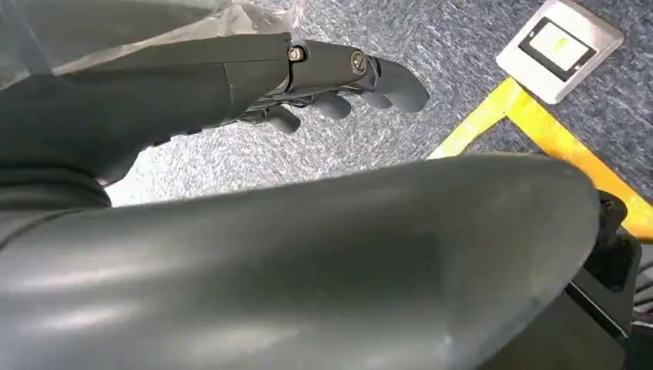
Query: How far do you reckon pixel (532, 129) is from pixel (530, 46)?
[A] 19 cm
[B] 13 cm
Result: [B] 13 cm
Query: I need the actual distance from pixel (218, 180) to pixel (589, 103), not the on-screen one.
[A] 97 cm
[B] 44 cm
Result: [A] 97 cm
Query: Can you tell if pixel (155, 193) is closer to the camera than pixel (528, 46)?
[A] No
[B] Yes
Result: [A] No
Query: What's the distance to pixel (591, 152) from the camera position?
[A] 50 cm
[B] 106 cm
Result: [A] 50 cm
Query: Camera-to-pixel (589, 103) range?
[A] 77 cm
[B] 49 cm
Result: [B] 49 cm
